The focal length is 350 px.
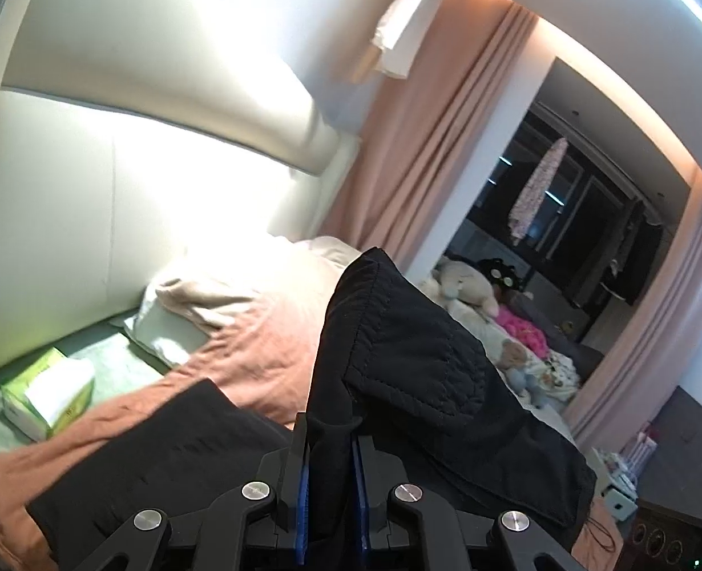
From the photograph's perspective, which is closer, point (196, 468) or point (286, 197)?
point (196, 468)

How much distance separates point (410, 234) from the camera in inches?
60.74

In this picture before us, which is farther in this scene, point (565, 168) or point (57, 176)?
point (565, 168)

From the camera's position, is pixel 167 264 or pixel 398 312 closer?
pixel 398 312

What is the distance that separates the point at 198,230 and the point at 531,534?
2.284ft

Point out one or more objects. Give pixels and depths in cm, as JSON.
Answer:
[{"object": "cream headboard", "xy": [143, 210], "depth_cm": 45.8}, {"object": "pillow", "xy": [171, 334], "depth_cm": 52.2}, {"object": "tissue box", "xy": [48, 392], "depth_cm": 27.1}]

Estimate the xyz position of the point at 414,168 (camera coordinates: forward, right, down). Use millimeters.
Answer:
(1469, 280, -514)

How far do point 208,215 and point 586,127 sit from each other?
2451mm

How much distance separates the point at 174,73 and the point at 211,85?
0.102m

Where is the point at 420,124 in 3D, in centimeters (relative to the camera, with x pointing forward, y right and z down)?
(144.9, 31.6, -72.4)

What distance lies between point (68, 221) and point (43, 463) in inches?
11.11

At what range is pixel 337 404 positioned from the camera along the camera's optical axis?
10.8 cm

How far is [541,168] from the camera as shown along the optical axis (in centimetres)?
174.0

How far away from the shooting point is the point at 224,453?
28.1 centimetres

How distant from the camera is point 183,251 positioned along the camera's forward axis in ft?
1.996

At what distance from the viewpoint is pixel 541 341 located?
5.521ft

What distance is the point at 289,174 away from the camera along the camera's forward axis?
41.87 inches

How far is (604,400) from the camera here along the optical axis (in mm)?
1472
